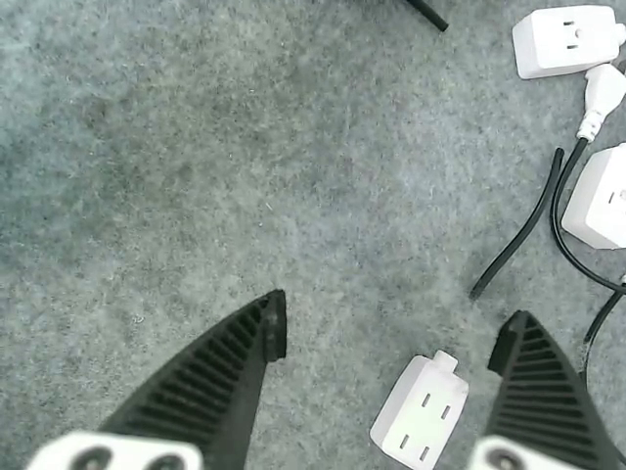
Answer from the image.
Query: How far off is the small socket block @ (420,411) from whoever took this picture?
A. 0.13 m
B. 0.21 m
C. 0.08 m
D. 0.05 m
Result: B. 0.21 m
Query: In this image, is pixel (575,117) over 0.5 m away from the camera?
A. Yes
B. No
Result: B. No
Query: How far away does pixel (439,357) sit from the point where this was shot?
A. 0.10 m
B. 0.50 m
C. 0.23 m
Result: C. 0.23 m
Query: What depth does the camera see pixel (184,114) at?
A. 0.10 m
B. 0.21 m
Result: B. 0.21 m
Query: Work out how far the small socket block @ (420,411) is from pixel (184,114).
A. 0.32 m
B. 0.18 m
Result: B. 0.18 m
